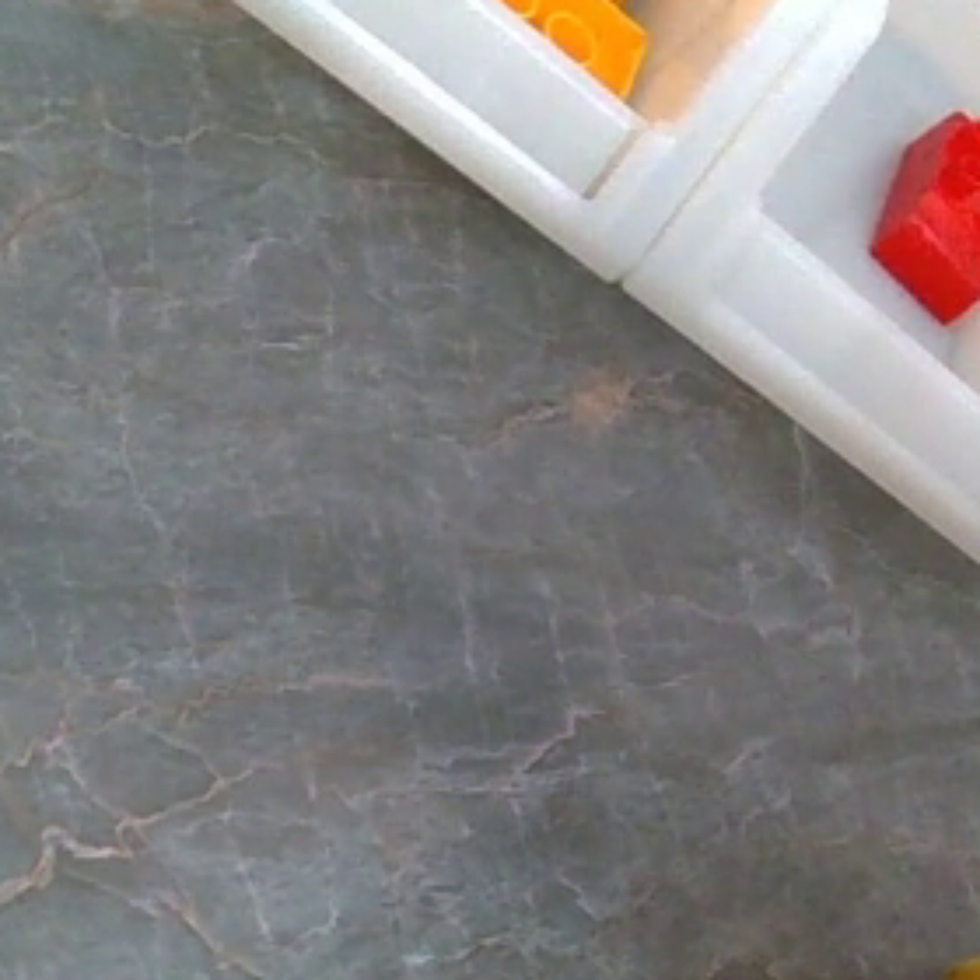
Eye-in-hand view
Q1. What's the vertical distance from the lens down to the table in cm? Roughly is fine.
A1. approx. 22 centimetres

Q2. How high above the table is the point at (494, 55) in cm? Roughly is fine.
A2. approx. 4 centimetres

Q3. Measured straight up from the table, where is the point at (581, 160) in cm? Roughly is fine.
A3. approx. 4 centimetres

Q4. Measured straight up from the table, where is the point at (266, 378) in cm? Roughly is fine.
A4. approx. 0 centimetres

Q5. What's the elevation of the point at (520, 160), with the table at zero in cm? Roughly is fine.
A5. approx. 3 centimetres

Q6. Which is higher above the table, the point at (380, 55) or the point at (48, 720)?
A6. the point at (380, 55)

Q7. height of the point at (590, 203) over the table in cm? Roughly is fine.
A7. approx. 4 centimetres

